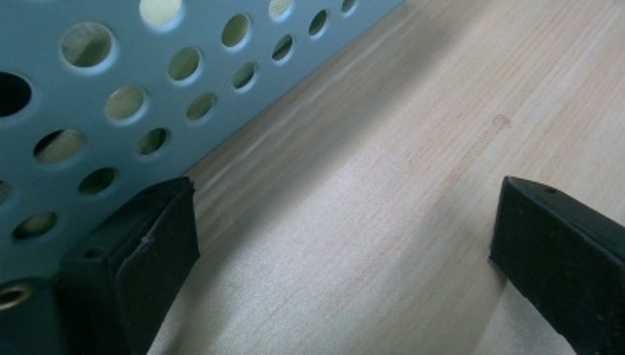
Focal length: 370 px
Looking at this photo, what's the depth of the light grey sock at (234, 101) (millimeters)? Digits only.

no light grey sock in view

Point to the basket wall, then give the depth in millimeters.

(103, 73), 65 mm

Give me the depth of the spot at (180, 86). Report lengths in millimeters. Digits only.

82

